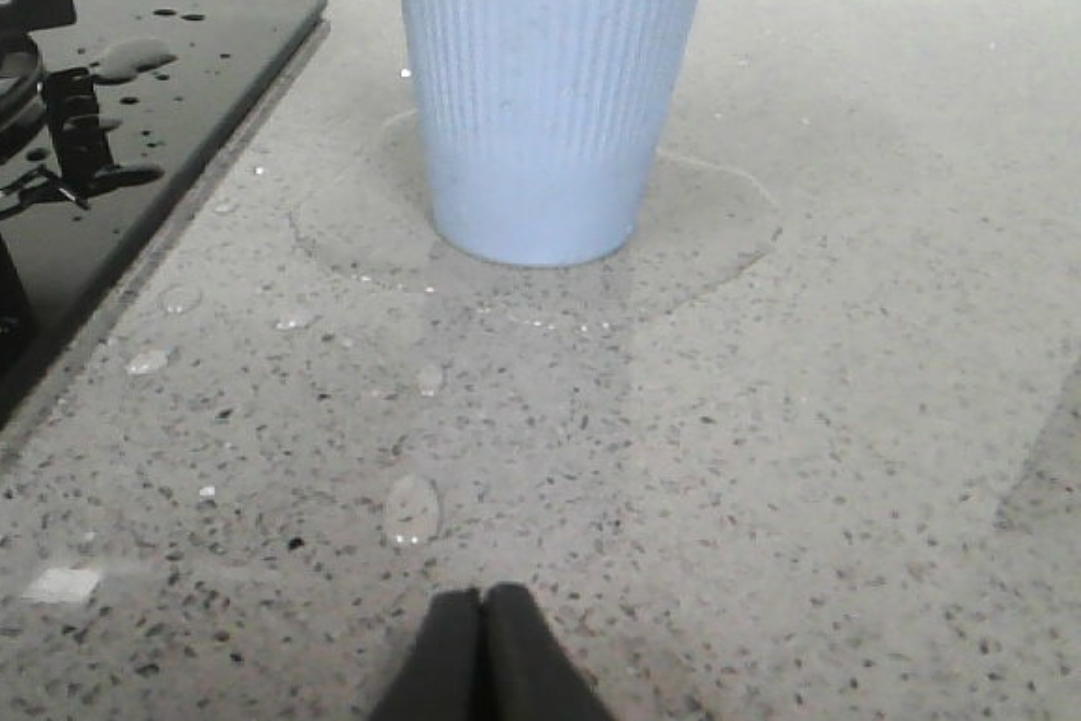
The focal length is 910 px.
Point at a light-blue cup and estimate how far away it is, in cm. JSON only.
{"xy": [544, 77], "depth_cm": 20.3}
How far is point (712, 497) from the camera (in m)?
0.178
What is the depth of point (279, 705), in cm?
13.8
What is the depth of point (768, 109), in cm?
34.6
